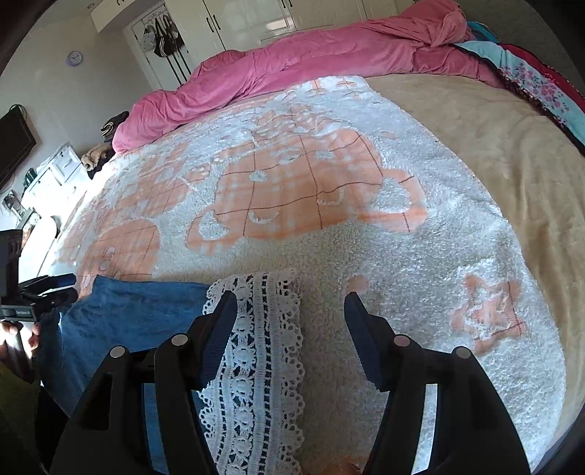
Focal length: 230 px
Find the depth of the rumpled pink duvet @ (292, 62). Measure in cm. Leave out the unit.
52.2
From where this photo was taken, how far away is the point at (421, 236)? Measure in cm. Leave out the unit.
15.4
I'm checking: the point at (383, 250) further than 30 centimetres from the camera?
Nope
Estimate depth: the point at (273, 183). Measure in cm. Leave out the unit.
25.0
